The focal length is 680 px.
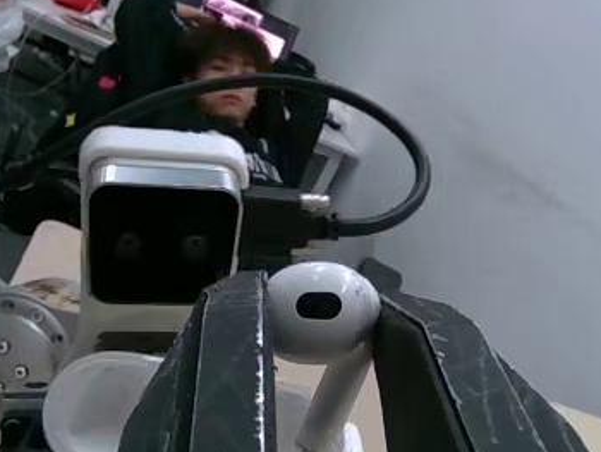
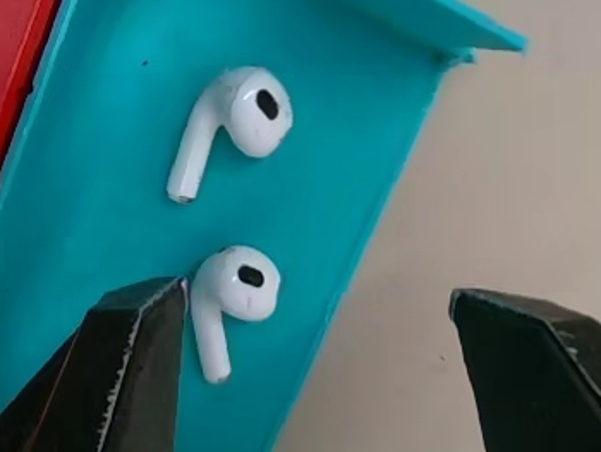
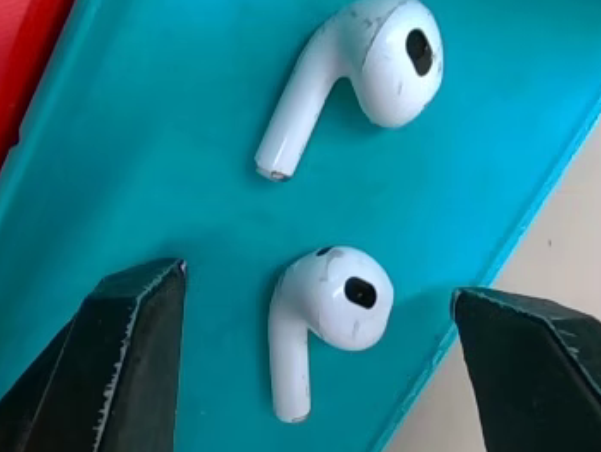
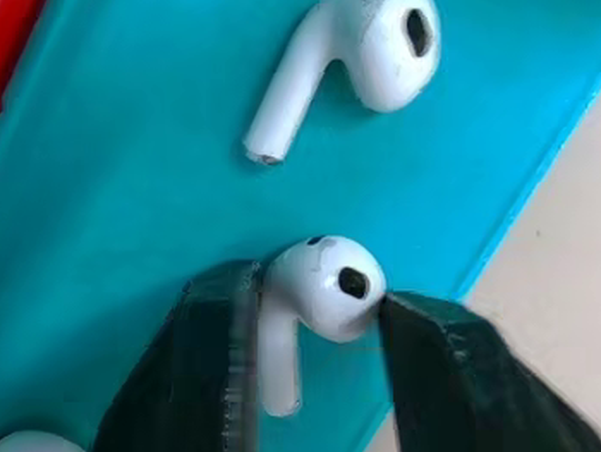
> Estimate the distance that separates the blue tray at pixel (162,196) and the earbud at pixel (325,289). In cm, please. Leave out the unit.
2.6
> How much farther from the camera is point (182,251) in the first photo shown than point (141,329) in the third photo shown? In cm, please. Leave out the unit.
10.3
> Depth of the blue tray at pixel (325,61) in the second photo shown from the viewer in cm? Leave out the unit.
13.9
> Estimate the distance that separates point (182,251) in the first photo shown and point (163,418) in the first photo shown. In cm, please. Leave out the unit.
12.1
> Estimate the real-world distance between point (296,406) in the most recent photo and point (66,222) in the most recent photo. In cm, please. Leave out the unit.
4.4
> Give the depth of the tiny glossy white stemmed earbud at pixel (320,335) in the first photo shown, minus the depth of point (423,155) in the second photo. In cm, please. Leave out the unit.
-5.4
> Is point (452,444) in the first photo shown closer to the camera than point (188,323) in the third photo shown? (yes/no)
yes
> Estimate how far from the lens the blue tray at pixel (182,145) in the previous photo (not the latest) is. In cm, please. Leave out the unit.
9.6
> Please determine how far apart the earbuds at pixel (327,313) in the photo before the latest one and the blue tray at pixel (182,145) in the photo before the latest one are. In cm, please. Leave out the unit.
3.1
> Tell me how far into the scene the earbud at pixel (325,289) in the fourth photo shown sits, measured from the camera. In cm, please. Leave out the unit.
9.1
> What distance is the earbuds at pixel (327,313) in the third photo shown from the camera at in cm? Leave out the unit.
9.5
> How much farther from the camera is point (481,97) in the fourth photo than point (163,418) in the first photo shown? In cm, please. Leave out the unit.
3.9
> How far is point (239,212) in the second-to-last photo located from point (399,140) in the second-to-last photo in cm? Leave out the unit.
2.6
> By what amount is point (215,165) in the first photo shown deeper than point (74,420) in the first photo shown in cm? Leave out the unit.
2.5
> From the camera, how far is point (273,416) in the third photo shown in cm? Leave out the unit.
10.9
